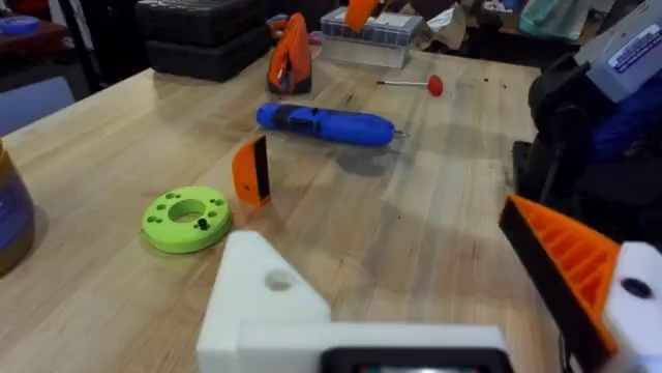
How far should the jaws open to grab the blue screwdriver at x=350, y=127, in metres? A gripper closing on the blue screwdriver at x=350, y=127 needs an opening of about 0.043m.
